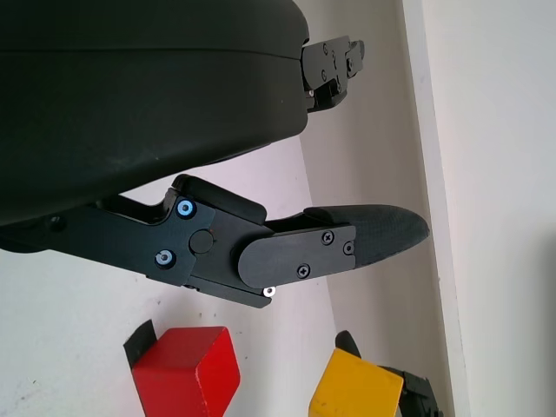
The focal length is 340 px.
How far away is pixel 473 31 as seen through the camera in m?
0.429

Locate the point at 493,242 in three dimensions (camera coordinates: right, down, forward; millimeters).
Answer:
(313, 52, 489)

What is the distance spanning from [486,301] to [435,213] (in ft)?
0.528

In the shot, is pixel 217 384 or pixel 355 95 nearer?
pixel 217 384

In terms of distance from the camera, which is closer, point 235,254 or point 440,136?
point 235,254

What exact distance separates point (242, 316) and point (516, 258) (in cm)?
41.7

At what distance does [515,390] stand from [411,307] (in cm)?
20.2

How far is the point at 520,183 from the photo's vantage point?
45.9 centimetres

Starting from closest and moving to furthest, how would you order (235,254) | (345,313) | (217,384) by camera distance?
(235,254)
(217,384)
(345,313)

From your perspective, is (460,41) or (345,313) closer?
(460,41)

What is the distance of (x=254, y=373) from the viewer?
307 mm

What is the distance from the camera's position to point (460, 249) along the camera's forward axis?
1.660ft

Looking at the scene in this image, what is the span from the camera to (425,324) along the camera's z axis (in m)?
0.559

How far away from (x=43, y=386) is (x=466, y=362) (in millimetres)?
603

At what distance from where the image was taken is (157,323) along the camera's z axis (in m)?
0.205

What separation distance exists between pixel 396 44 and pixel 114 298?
0.464 meters

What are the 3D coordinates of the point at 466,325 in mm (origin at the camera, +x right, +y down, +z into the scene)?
(298, 187, 534)

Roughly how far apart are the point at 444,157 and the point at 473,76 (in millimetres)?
110

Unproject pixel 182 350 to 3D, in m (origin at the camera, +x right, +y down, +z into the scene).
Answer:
(-0.051, 0.077, 0.183)

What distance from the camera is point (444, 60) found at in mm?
447

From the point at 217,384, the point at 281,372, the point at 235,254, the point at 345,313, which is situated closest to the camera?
the point at 235,254

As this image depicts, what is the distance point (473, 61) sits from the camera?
0.438m

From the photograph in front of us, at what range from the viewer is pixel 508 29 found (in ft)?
1.373
